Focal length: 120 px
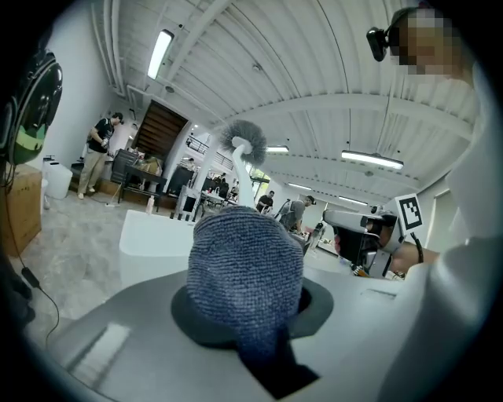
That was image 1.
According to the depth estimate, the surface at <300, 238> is 1.98 m from the camera.
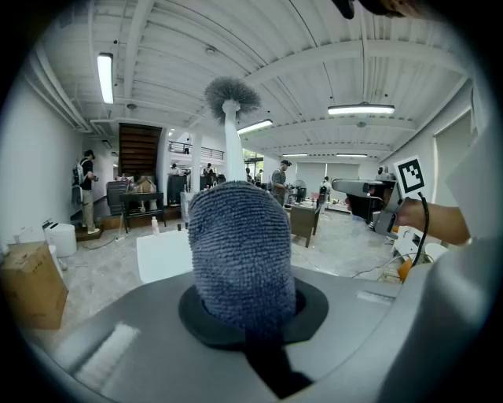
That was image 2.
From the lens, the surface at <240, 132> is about 2.84 m away.
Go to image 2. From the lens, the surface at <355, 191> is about 0.19 m away.
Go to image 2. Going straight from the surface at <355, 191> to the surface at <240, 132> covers 3.24 m.
